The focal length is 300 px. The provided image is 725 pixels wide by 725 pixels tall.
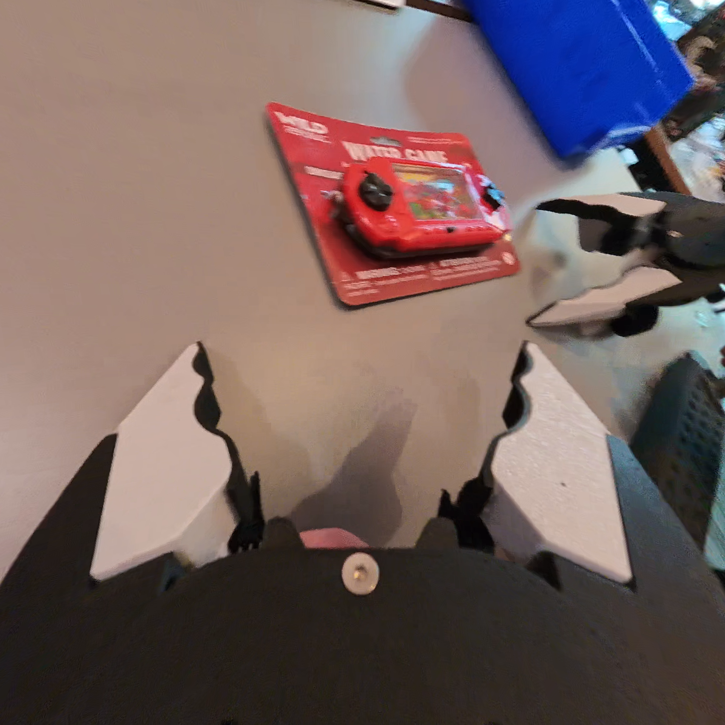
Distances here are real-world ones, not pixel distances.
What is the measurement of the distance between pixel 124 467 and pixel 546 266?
364 millimetres

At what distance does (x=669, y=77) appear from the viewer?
1.386 feet

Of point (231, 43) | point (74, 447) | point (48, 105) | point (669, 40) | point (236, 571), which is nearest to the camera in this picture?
point (236, 571)

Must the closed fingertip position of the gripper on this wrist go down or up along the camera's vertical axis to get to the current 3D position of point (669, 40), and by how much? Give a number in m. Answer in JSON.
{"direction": "up", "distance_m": 0.420}

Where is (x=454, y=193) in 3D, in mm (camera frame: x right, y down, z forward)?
(69, -128, 230)

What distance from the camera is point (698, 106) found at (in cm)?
112.2

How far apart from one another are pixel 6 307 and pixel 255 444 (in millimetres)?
108

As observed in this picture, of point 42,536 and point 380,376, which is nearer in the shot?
point 42,536

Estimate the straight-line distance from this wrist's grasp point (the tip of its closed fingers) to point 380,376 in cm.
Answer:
4.3

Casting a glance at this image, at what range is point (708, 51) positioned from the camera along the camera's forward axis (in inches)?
44.36

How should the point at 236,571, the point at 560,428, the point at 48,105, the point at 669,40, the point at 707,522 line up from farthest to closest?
the point at 669,40 → the point at 707,522 → the point at 48,105 → the point at 560,428 → the point at 236,571

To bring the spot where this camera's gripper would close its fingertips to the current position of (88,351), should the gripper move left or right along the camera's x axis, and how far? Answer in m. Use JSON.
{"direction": "left", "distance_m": 0.113}

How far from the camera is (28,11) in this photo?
150mm

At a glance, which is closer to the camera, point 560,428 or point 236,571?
point 236,571

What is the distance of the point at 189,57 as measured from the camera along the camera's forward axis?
18.5 centimetres

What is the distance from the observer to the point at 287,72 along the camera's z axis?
21.9 centimetres

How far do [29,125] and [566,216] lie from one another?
45.8 cm

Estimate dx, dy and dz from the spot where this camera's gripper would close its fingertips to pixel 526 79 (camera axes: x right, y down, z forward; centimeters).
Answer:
(20.6, -34.2, 23.2)

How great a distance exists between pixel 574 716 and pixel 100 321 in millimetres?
176

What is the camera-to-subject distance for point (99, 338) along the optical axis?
5.04 inches

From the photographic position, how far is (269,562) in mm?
51

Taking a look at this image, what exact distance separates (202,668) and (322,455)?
11.7cm

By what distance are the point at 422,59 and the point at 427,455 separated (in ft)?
1.267

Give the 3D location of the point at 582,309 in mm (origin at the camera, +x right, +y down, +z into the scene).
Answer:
(178, -43, 247)

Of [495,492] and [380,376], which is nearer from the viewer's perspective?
[495,492]

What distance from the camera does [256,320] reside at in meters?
0.160

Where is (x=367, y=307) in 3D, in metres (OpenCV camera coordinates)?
(0.003, -0.035, 0.195)
